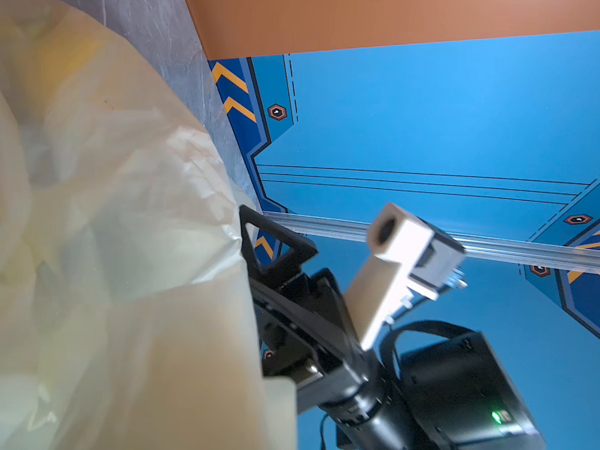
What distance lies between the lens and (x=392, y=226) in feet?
0.70

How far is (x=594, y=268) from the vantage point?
0.93 m

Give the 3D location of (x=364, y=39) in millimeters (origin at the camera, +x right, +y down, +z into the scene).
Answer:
(102, -291, 519)

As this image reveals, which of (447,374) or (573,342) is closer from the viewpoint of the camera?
(447,374)

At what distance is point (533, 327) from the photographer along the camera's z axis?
35.52 inches

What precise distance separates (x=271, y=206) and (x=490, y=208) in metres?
0.59

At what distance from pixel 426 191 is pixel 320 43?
1.536 ft

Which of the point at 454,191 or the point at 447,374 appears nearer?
the point at 447,374

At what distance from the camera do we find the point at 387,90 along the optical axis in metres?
0.60

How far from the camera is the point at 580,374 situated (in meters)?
0.85

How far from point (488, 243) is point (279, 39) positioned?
797 mm

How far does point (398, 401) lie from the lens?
243 mm

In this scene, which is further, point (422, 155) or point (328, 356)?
point (422, 155)

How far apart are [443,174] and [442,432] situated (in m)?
0.65

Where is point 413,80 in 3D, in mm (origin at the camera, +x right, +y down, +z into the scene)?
(196, -245, 578)

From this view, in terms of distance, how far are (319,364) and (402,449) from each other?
13.0 cm

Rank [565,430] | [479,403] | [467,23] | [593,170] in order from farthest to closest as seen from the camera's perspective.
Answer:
1. [565,430]
2. [593,170]
3. [467,23]
4. [479,403]

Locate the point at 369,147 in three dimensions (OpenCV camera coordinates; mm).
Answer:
(152, -172, 735)

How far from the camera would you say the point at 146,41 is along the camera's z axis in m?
0.38

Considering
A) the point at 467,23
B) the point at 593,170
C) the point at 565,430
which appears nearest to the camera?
the point at 467,23

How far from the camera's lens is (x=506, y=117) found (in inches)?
24.53

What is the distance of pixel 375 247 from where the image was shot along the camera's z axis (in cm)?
22.2

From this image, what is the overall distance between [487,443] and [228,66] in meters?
0.62
